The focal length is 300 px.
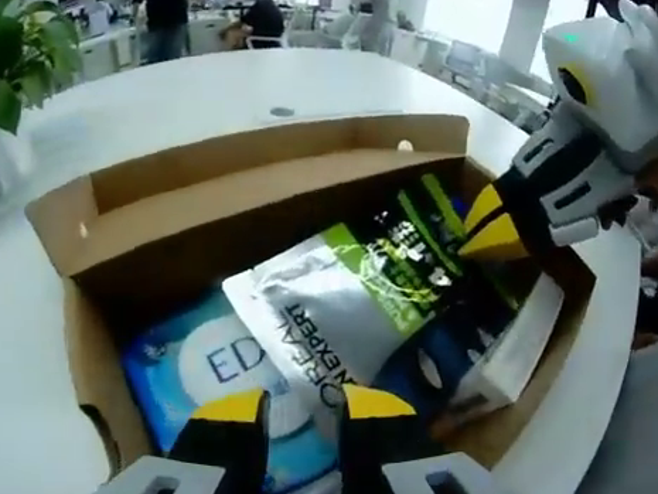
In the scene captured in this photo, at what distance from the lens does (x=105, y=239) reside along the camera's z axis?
0.432ft

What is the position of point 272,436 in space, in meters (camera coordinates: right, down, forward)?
(-0.026, 0.091, 0.122)

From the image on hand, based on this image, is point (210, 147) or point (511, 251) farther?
point (210, 147)

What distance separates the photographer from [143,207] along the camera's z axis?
196mm

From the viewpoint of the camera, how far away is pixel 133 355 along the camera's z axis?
0.423ft

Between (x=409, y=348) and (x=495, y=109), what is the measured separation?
2.702 m

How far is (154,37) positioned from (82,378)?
2.774 meters

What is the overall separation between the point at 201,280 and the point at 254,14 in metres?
2.767

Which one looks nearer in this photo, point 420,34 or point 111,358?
point 111,358

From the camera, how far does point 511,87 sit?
70.53 inches

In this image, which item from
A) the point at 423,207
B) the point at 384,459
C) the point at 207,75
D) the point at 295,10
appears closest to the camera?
the point at 384,459

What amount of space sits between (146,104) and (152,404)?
0.534 m

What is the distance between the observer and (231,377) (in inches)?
5.26

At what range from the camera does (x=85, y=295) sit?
0.104 metres

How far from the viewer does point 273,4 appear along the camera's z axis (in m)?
1.969

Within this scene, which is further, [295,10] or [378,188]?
[295,10]

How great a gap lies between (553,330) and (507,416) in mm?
88

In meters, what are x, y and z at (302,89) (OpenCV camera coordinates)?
(-0.048, -0.311, 0.534)

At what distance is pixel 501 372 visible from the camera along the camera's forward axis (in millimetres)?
127

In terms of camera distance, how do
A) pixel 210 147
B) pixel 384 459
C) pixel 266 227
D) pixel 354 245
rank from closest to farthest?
pixel 384 459 < pixel 266 227 < pixel 354 245 < pixel 210 147

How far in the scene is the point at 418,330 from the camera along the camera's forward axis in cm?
15.1

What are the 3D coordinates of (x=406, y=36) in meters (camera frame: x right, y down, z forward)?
(1.153, -2.944, 3.337)

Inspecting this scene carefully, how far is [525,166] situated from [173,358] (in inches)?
9.42
